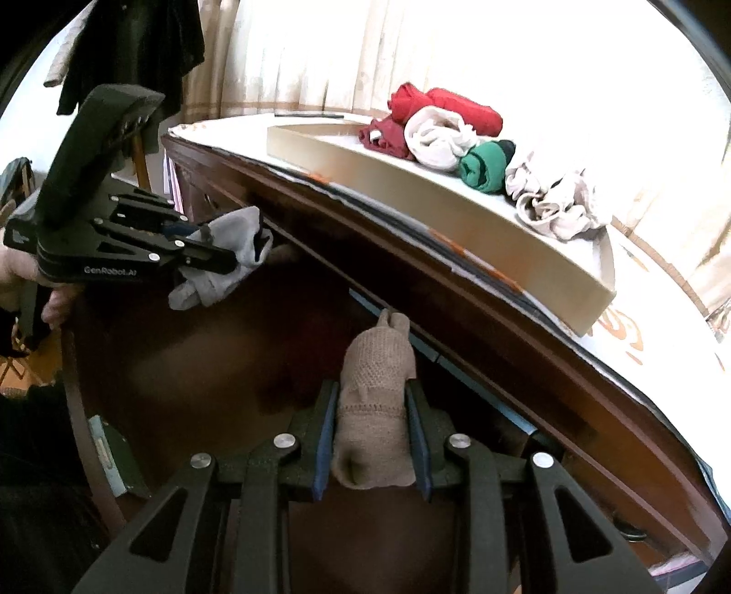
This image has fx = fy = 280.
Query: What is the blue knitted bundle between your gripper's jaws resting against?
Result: The knitted bundle is beige, not blue.
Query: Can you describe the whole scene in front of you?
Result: My gripper is holding a rolled beige knitted item in front of a dark wooden surface, while another black gripper at the left, held by a hand, grips a light grey cloth. Above, a shallow open box on a light-coloured tabletop holds bundled cloths in red, maroon, white, green and pale tones. Pale curtains hang behind a bright background, and dark clothing hangs at the upper left.
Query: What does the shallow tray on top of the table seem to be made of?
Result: Cardboard
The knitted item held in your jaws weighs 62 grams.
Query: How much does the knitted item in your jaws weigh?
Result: 62 grams
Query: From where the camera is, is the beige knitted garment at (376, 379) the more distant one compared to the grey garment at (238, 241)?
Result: no
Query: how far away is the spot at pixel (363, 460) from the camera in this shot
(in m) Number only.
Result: 0.090
